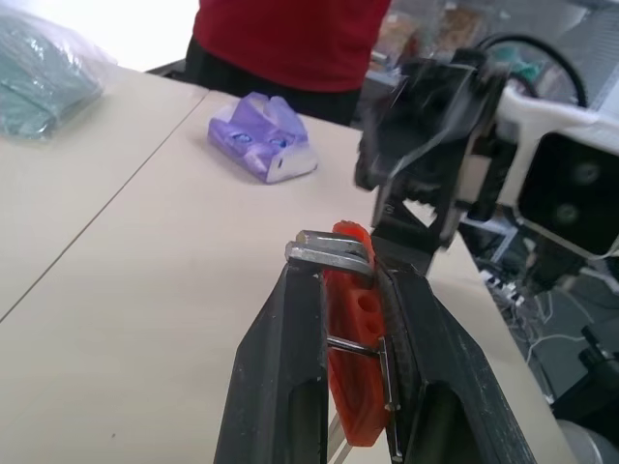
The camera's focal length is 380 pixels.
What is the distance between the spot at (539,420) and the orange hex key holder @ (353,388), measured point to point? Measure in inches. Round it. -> Close to 11 inches.
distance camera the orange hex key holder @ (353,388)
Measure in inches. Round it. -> Roughly 3 inches from the viewpoint.
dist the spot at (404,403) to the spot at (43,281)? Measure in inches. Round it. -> Close to 11 inches.
